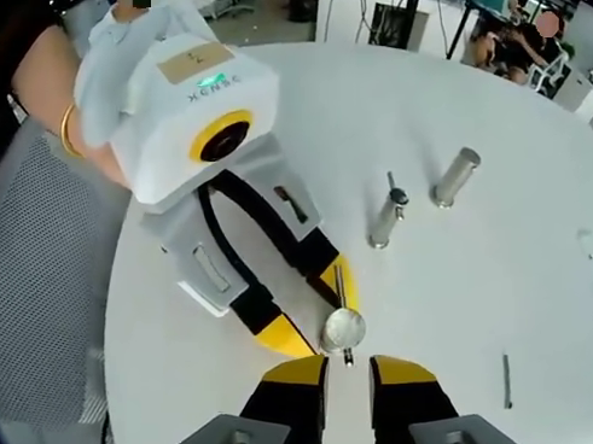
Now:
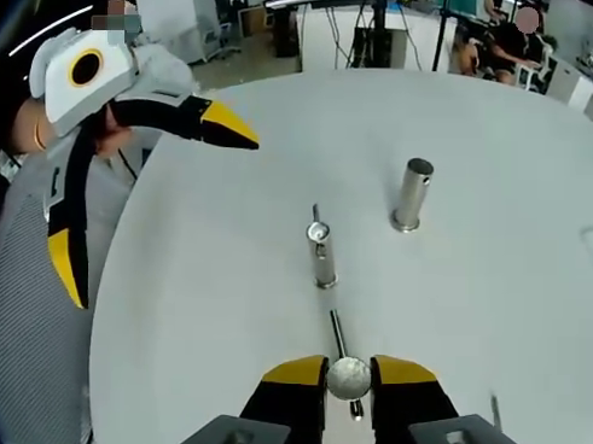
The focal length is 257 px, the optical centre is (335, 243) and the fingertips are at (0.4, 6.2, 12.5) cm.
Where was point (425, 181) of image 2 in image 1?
[473, 169]
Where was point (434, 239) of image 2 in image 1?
[464, 219]
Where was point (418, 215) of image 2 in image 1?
[454, 195]
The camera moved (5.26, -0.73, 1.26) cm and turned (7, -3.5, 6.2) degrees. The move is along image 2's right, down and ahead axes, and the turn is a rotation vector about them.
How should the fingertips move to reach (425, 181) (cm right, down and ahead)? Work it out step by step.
In image 1: (473, 169)
Lens distortion: too large to triangulate
Depth ≈ 16.9 cm
Right of the camera ≈ 6.3 cm
Down from the camera ≈ -4.4 cm
Offset = (right, down, depth) - fingertips = (6.3, -4.4, 16.9) - (0.4, 6.2, 12.5) = (5.9, -10.6, 4.4) cm
Between the fingers? no
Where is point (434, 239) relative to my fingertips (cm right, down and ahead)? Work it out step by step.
In image 1: (464, 219)
Lens distortion: too large to triangulate
Depth ≈ 20.9 cm
Right of the camera ≈ 8.4 cm
Down from the camera ≈ -0.4 cm
Offset = (right, down, depth) - fingertips = (8.4, -0.4, 20.9) - (0.4, 6.2, 12.5) = (8.0, -6.6, 8.4) cm
Between the fingers? no
